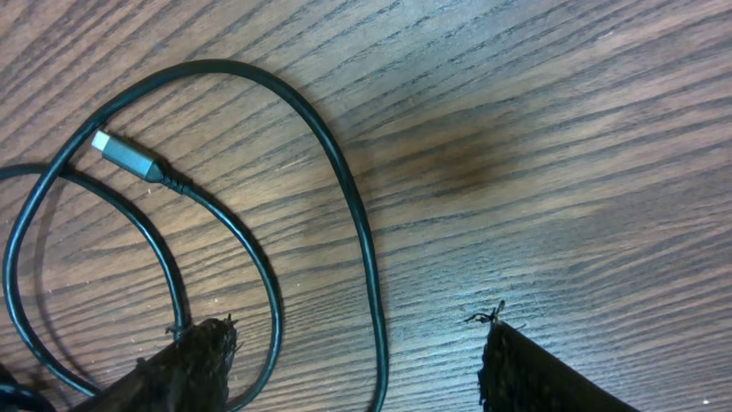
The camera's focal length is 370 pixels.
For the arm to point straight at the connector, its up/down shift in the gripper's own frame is 0.026 m up.
